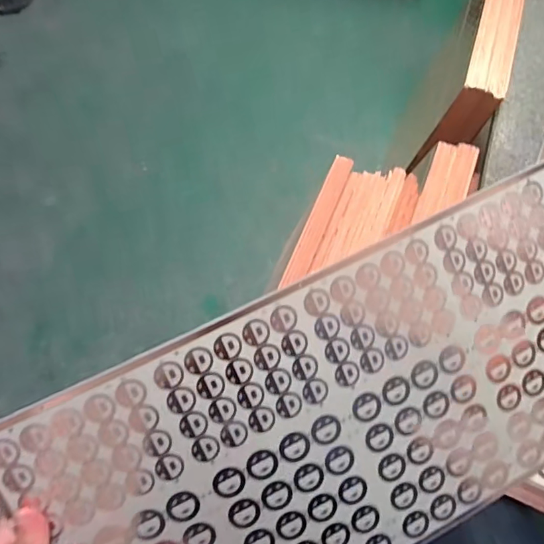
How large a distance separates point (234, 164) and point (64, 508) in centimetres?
98.9

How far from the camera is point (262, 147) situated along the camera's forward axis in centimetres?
123.2

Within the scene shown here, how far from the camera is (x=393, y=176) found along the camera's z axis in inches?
30.06

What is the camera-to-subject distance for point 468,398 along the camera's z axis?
401 millimetres

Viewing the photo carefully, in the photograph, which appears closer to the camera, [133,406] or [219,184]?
[133,406]

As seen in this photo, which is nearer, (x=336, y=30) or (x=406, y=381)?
(x=406, y=381)

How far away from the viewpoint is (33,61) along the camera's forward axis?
4.680 ft

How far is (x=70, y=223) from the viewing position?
1196 mm

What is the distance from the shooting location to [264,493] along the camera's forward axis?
1.253ft

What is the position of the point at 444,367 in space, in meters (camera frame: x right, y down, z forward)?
(0.147, 0.079, 0.394)

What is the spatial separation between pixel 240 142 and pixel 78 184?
1.453ft

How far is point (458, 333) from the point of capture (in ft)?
1.287

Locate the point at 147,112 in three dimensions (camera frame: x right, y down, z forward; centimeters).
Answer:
(-35.4, -46.3, 131.7)

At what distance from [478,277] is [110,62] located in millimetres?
1383

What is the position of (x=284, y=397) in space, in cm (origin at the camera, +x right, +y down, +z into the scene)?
(1.1, 9.5, 37.1)

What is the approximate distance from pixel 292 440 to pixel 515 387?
202mm

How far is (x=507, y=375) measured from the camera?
0.405 m

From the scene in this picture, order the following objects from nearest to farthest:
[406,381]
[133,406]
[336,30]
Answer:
[133,406]
[406,381]
[336,30]

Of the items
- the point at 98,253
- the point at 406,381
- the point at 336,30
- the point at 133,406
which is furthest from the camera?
the point at 336,30

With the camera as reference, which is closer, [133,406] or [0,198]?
[133,406]

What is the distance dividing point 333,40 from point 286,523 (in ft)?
4.517

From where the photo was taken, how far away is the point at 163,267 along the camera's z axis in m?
1.137

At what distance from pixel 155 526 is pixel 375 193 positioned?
56.1 centimetres
